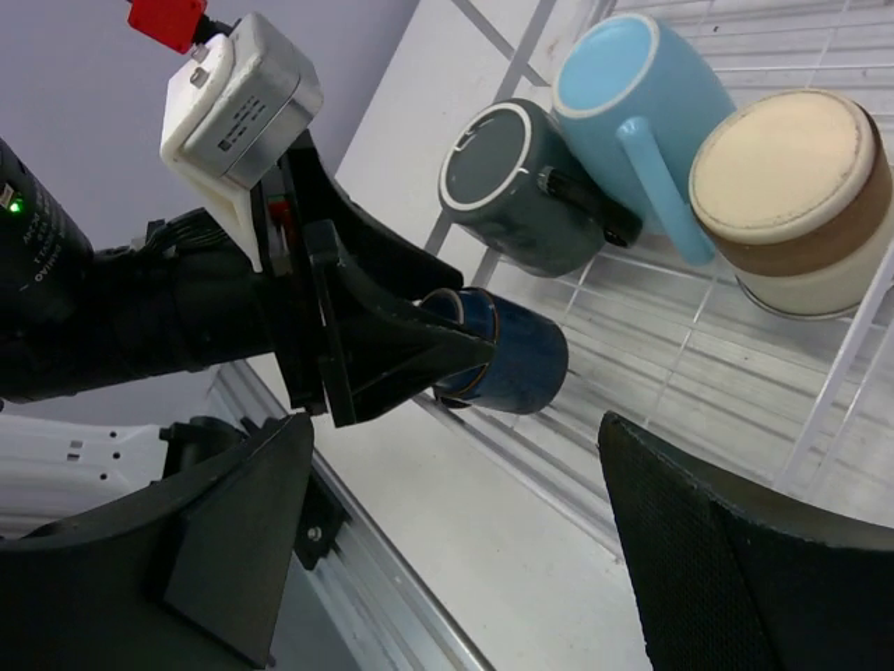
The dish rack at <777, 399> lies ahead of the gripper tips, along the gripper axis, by 9.0 cm.
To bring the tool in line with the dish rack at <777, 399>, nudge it right.
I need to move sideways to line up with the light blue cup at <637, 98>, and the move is 8.2 cm right.
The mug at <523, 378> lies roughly 15.8 cm from the fingertips.
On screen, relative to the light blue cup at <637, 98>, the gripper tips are lower.
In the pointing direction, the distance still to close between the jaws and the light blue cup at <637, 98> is 16.1 cm.
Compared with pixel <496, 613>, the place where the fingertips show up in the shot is higher.
